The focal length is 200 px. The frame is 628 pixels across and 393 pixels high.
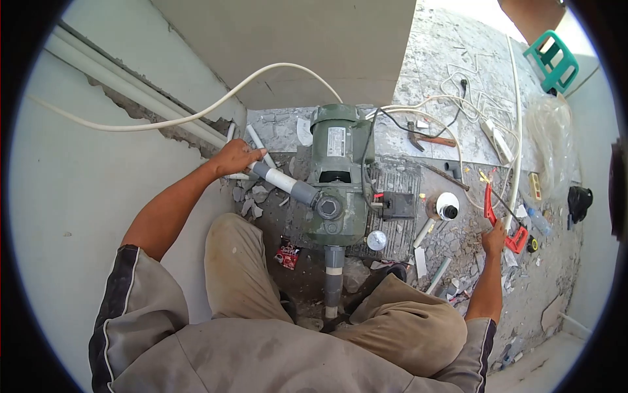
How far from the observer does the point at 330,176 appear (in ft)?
1.727

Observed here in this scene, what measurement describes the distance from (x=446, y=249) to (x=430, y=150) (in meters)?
0.379

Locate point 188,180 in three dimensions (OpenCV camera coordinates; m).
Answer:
(-0.248, -0.018, 0.331)

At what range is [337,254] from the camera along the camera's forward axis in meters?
0.492

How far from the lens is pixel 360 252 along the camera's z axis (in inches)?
23.37

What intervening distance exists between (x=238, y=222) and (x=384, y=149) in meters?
0.558

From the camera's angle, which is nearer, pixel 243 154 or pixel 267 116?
pixel 243 154

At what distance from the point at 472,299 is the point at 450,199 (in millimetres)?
357

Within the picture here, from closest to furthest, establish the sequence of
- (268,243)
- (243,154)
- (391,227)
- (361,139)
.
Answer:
(243,154) → (361,139) → (391,227) → (268,243)

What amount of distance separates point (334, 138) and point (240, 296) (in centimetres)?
46.9

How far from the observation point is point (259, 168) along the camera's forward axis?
440mm

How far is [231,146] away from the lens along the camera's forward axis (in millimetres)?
410

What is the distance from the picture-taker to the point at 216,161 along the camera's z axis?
37.4 centimetres

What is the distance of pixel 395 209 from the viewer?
426mm

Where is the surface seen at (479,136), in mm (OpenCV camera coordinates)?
(704, -232, 639)

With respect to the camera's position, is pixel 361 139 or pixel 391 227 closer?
pixel 361 139

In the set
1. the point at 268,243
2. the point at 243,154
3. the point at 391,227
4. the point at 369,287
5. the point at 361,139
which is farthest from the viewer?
the point at 268,243

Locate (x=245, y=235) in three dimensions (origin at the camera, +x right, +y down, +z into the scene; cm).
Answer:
(-20.4, 13.1, 53.9)

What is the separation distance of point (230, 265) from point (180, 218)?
22.1cm

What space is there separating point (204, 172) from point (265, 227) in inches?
17.14

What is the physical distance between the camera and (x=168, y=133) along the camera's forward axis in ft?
1.389

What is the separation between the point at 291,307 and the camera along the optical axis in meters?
0.659

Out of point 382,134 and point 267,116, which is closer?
point 382,134
